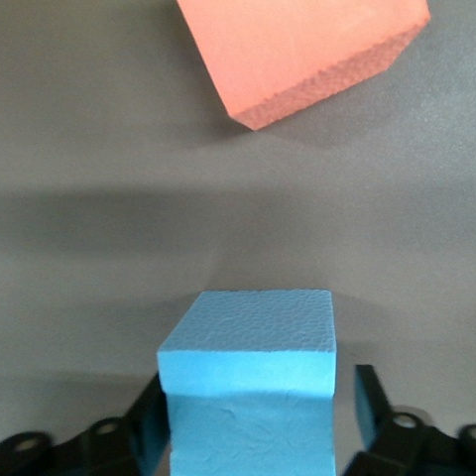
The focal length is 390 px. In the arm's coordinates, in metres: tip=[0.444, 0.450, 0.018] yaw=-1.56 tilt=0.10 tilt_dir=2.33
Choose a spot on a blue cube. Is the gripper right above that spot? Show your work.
Blue cube: pixel (247, 381)
Spot straight below the gripper: (266, 379)
Gap right in the picture ≈ 0.000 m
Gap up in the picture ≈ 0.023 m
Picture right, in the arm's axes = (cos(yaw), sin(yaw)) = (cos(-1.56), sin(-1.56)) = (0.011, -1.000)
Picture up, in the arm's axes = (-sin(yaw), cos(yaw)) = (1.000, 0.011)
Move = gap right × picture right + gap up × picture up = 0.000 × (0.011, -1.000) + 0.023 × (1.000, 0.011) = (0.023, 0.000) m
New position = tip + move = (0.444, 0.450) + (0.023, 0.000) = (0.467, 0.450) m
Distance to move = √(0.023² + 0.000²) = 0.023 m
Lined up (within 0.02 m)? 0.023 ≥ 0.02, so no
